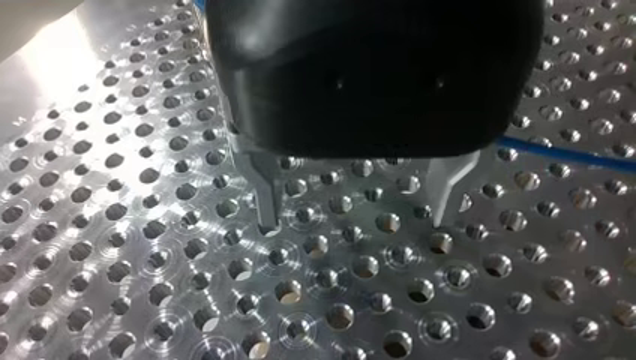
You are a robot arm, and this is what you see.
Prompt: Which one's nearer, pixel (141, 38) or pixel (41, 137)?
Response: pixel (41, 137)

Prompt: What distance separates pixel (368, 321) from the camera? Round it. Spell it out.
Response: fifteen centimetres

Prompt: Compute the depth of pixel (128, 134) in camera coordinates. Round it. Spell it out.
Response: twenty-one centimetres

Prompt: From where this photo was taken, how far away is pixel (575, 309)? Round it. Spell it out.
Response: fifteen centimetres

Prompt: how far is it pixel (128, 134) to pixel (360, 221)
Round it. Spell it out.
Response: twelve centimetres

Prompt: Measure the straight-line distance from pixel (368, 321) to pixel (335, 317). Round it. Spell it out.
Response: one centimetre

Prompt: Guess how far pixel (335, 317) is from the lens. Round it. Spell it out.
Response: fifteen centimetres

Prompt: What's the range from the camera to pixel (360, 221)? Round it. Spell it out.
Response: seventeen centimetres

